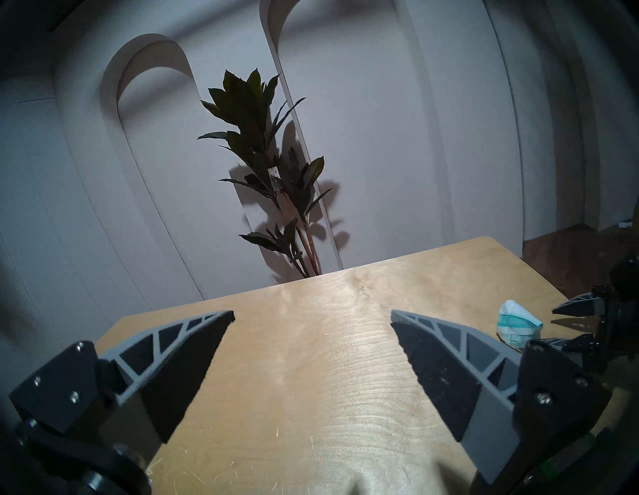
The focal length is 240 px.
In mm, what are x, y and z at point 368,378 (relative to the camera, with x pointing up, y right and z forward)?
(-188, 79, 331)

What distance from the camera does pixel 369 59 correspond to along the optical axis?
134.3 cm

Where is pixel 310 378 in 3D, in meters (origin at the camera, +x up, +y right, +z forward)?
(-0.204, -0.004, 0.362)

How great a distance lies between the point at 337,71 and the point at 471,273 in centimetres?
147.1

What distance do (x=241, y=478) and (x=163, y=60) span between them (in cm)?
217.2

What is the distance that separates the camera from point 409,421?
0.841ft

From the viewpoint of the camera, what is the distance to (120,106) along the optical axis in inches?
61.35

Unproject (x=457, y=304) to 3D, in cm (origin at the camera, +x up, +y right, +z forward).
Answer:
(-10.1, 24.9, 39.9)

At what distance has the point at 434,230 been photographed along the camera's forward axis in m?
1.72

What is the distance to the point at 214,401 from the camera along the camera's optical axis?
14.45 inches

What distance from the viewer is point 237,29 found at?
1.17m

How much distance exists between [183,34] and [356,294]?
69.29 inches

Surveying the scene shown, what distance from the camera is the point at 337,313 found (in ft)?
1.59

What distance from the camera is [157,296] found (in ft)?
6.44

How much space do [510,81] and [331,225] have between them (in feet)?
5.17

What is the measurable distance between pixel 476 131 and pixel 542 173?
2.466ft

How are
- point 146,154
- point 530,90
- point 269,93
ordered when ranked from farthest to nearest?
point 146,154 → point 530,90 → point 269,93

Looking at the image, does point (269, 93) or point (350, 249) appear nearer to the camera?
point (269, 93)

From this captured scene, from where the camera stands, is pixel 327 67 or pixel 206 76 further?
pixel 327 67

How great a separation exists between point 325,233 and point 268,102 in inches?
32.97

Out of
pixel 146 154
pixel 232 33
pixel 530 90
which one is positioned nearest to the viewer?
pixel 232 33

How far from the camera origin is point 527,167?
57.91 inches

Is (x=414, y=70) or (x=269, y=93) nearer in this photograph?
(x=269, y=93)
